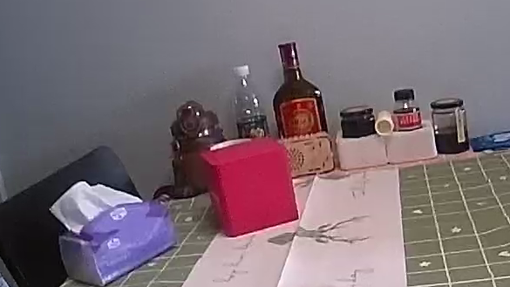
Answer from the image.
Q1. Someone wants to drag the red box @ (247, 175) to the purple tissue pack. Do they drag it right or left in the picture?
A1. left

Q2. Which vertical direction in the image is the red box @ (247, 175) from the purple tissue pack? Answer up or down.
A2. up

Q3. Please say whether the purple tissue pack is narrow enough for gripper fingers that open to 4 cm.
A3. no

